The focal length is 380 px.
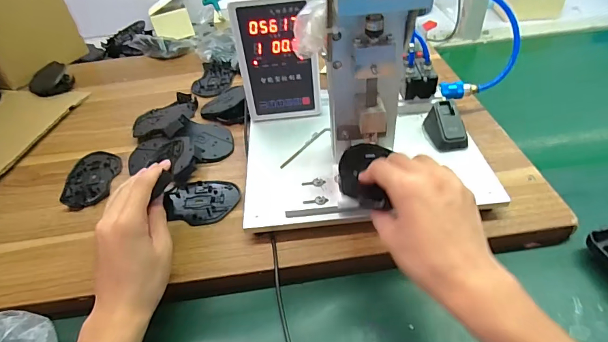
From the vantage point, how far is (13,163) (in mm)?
581

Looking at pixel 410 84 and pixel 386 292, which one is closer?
pixel 386 292

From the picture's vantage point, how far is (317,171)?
0.476 m

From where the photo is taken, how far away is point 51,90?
2.382 ft

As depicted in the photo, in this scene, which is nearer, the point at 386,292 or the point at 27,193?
the point at 386,292

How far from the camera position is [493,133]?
553 mm

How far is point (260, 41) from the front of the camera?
49.9cm

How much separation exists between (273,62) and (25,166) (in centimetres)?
41.1

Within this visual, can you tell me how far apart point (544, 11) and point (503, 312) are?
2.824ft

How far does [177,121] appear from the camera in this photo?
0.558m

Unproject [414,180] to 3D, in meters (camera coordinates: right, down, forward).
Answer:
(0.090, 0.008, 0.308)

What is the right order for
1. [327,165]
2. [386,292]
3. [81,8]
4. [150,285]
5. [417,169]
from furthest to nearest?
[81,8]
[327,165]
[386,292]
[150,285]
[417,169]

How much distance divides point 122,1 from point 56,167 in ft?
1.880

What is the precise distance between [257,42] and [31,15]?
55.5cm

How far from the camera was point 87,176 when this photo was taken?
21.68 inches

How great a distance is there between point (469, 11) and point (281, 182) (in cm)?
61.5

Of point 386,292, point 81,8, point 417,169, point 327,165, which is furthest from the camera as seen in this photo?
point 81,8

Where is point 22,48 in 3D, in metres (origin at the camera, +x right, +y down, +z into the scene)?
(-0.558, -0.244, 0.752)

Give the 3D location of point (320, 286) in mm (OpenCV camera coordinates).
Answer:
(18, 127, 417)

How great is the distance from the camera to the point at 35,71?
30.72 inches

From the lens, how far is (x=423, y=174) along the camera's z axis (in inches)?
12.21

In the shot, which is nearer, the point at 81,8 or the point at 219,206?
the point at 219,206

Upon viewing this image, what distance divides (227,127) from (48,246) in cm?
28.7
